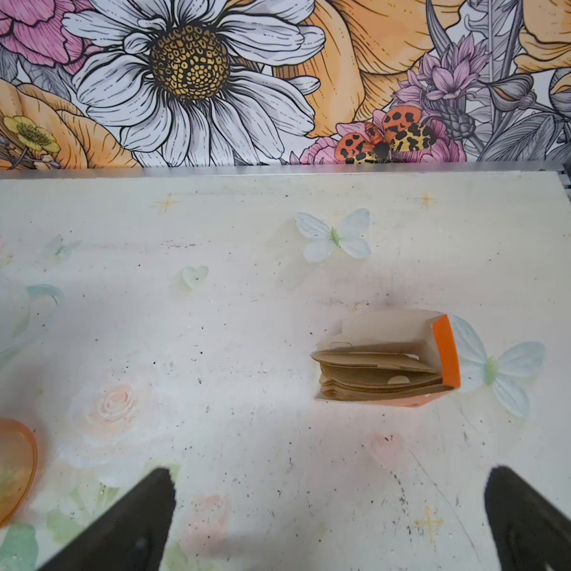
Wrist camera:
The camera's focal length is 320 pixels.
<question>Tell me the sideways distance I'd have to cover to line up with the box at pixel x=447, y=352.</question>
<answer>0.091 metres right</answer>
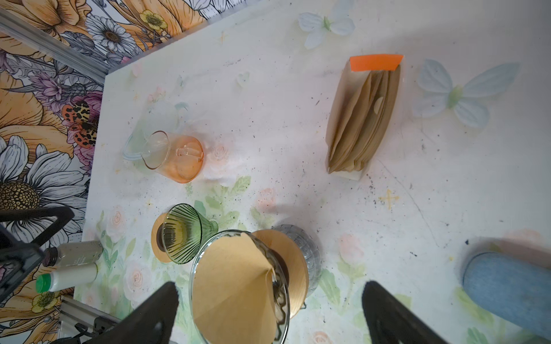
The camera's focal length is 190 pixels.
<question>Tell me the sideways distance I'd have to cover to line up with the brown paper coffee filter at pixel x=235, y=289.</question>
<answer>0.037 metres left</answer>
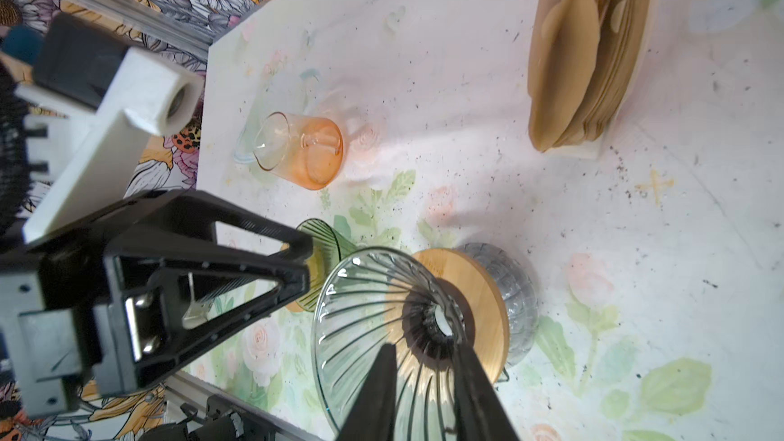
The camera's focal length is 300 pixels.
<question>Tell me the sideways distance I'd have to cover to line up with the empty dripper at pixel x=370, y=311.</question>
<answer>0.035 metres left</answer>
